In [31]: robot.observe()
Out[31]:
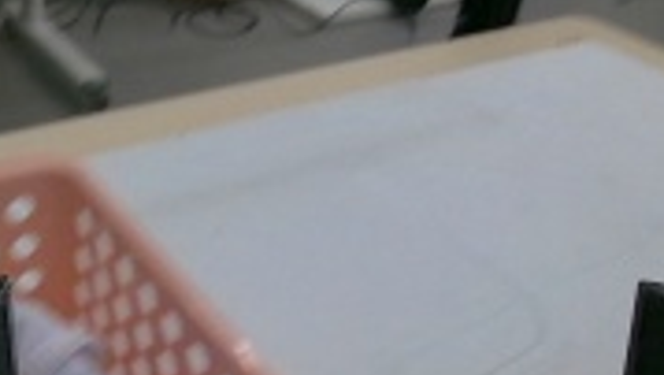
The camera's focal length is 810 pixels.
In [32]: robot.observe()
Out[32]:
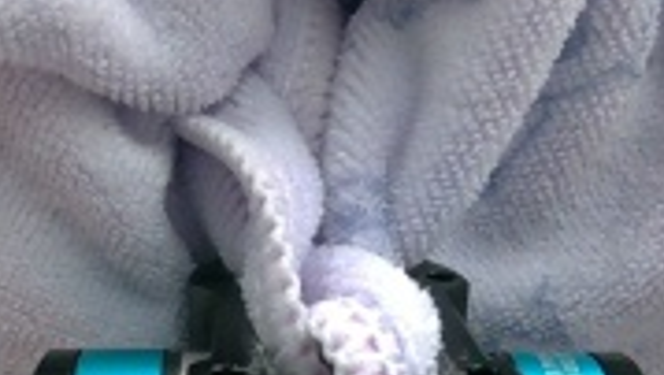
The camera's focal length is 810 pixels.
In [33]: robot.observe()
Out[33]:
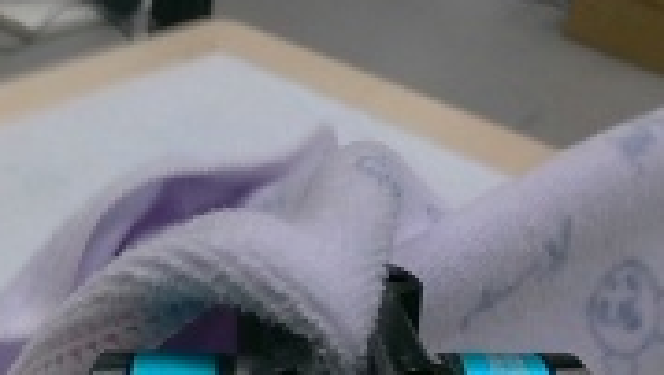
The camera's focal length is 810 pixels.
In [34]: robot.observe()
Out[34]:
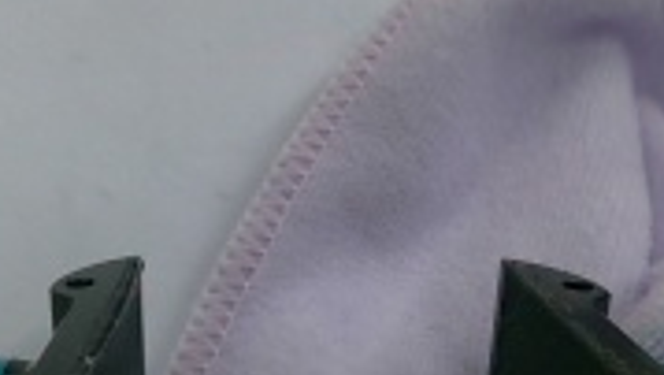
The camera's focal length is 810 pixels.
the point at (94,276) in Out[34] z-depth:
9 cm
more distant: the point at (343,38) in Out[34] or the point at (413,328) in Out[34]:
the point at (343,38) in Out[34]
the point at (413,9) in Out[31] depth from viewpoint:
250 cm
